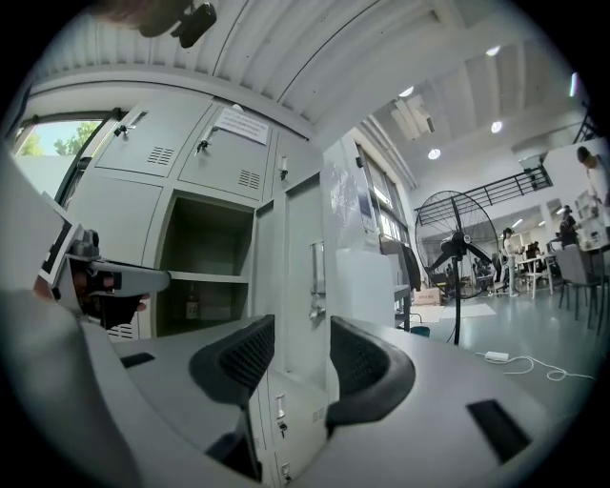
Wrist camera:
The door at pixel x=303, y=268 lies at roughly 0.273 meters from the camera.
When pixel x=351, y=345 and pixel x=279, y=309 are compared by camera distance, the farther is pixel x=279, y=309.
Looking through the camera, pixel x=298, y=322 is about 0.252 meters away.
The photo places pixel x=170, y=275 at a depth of 0.289 meters.
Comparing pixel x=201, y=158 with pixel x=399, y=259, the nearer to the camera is pixel x=201, y=158.
